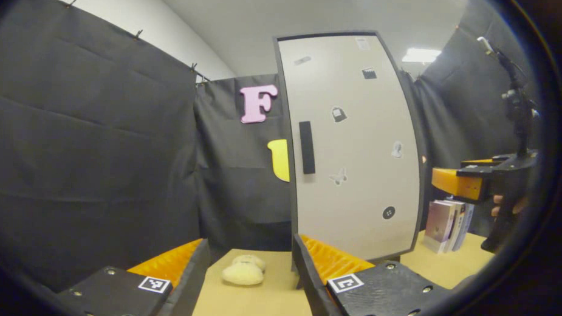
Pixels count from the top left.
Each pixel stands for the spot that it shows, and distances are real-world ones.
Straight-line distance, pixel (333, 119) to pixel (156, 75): 1123 mm.
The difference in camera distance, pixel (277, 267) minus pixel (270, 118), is -600 mm.
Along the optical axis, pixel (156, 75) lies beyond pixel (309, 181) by 422 mm.
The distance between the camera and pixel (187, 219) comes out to 1064 mm.
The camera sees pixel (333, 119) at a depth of 527 mm.
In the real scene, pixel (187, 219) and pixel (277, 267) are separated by 658 mm, point to point.
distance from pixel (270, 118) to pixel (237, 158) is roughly 406 mm
